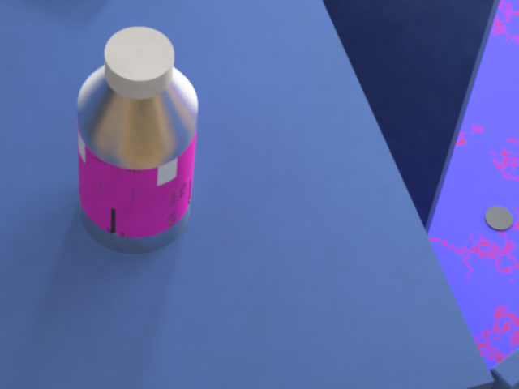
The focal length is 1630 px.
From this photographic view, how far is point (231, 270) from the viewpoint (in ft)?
2.592

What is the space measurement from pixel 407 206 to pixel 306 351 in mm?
100

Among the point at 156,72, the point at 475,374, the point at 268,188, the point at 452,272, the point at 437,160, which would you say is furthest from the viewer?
the point at 452,272

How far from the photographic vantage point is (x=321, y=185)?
82.2 cm

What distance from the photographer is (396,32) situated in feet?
3.696

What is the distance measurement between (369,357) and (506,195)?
621 mm

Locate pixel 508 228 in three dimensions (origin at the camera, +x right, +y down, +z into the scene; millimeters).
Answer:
(206, 28, 1347)

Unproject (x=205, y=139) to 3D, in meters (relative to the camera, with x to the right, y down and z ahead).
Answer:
(-0.027, -0.028, 0.832)

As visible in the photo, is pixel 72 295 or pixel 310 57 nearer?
pixel 72 295

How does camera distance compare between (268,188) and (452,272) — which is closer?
(268,188)

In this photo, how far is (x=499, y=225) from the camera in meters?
1.346

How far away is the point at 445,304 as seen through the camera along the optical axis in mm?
789

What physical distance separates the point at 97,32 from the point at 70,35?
0.014m

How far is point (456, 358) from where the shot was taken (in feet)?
2.536

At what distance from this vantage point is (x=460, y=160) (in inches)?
54.43

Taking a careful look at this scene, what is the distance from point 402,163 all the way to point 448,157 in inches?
1.68

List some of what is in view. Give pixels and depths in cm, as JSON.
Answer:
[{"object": "bottle", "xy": [136, 144], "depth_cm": 71.9}]

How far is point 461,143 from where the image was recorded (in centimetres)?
139.2
